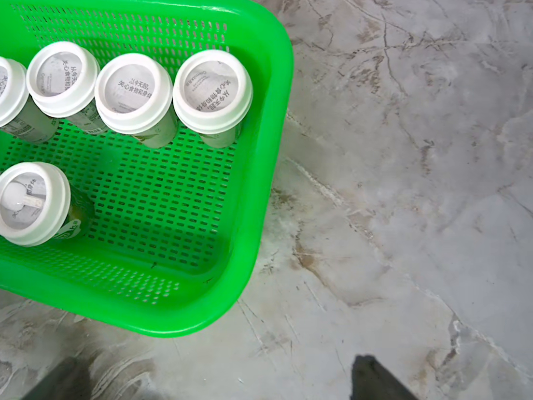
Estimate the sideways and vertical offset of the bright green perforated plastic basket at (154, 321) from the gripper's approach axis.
47 mm left and 89 mm down
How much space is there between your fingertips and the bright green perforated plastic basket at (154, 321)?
142 mm
